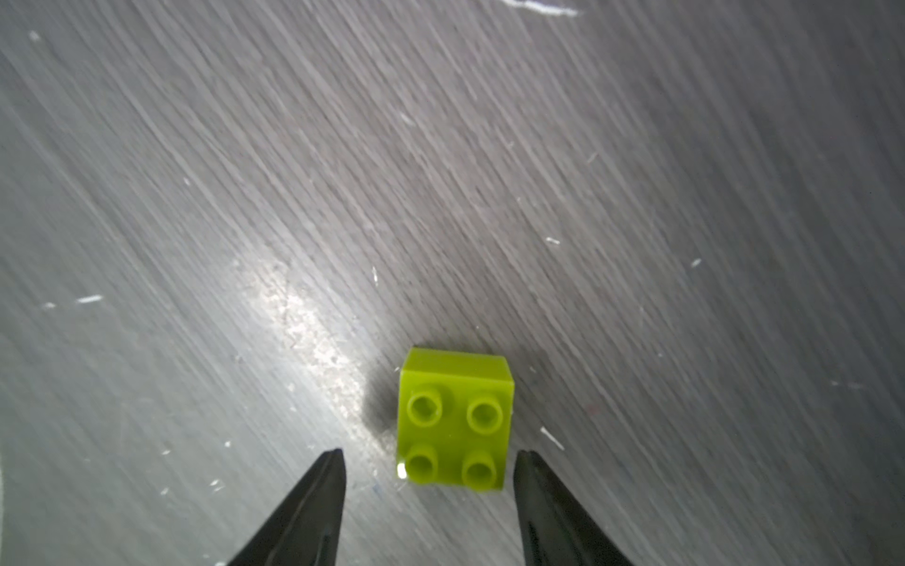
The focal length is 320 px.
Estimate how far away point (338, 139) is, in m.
0.099
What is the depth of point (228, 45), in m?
0.098
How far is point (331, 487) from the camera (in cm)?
8.3
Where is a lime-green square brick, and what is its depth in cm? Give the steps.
Position in the image: (457, 390)
Edge pixels: (398, 414), (510, 425)
Span in the image = √((510 − 398)² + (425 − 414)²) = 113 px
Real span ≈ 3.2 cm
Depth = focal length × real span ÷ span in the image = 320 × 3.2 ÷ 113 = 9.1 cm
